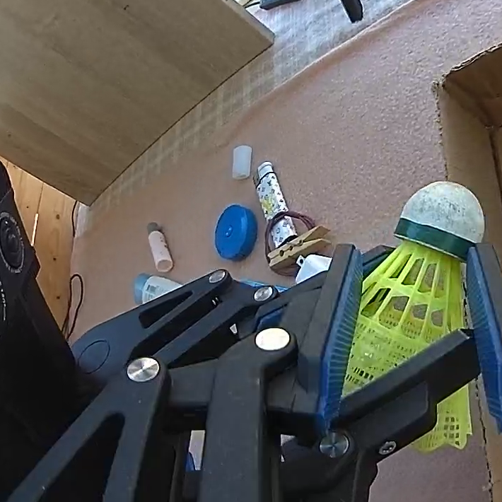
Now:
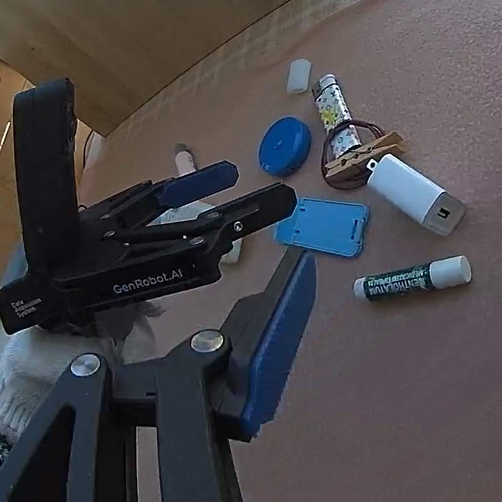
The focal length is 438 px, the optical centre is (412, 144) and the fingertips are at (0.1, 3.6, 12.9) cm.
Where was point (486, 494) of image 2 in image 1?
out of view
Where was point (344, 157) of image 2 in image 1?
[282, 248]
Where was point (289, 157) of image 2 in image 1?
[239, 244]
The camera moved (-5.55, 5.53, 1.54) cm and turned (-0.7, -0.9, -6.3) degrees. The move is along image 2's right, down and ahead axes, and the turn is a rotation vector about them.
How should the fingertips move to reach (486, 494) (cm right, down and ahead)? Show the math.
In image 1: out of view, so can't triangulate
Estimated depth ≈ 17.7 cm
Right of the camera ≈ 4.0 cm
Down from the camera ≈ 18.9 cm
Offset = (right, down, depth) - fingertips = (4.0, 18.9, 17.7) - (0.1, 3.6, 12.9) = (3.9, 15.3, 4.8) cm
Is that point where the fingertips would close? no
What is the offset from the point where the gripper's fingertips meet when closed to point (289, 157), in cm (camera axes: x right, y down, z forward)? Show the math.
In image 1: (239, 244)
Lens distortion: too large to triangulate
Estimated depth ≈ 33.6 cm
Right of the camera ≈ -9.7 cm
Down from the camera ≈ 1.0 cm
Offset = (right, down, depth) - fingertips = (-9.7, 1.0, 33.6) - (0.1, 3.6, 12.9) = (-9.8, -2.6, 20.7) cm
Is that point where the fingertips would close? no
